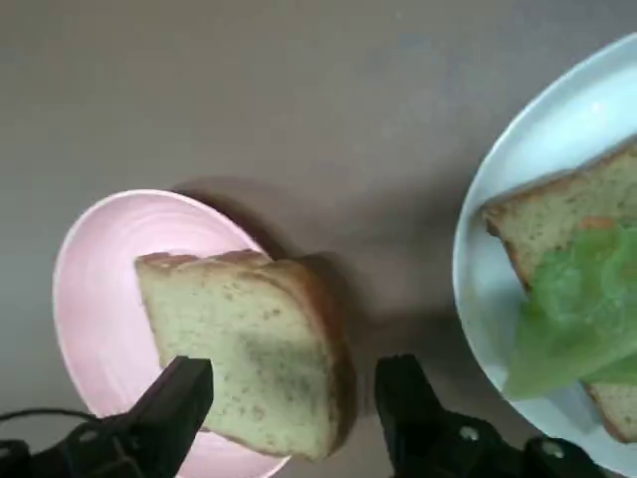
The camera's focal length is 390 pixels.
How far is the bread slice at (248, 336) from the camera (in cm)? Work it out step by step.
True size: about 10.8 cm
Edge pixels: (230, 254), (274, 454)
Size in pixels = sqrt((274 - 230)^2 + (454 - 254)^2) = 205 px
Distance from the camera = focal length * true size / size in pixels = 390 * 10.8 / 205 = 20.5 cm
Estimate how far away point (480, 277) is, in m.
0.172
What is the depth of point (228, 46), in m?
0.214
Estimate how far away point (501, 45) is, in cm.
16.7
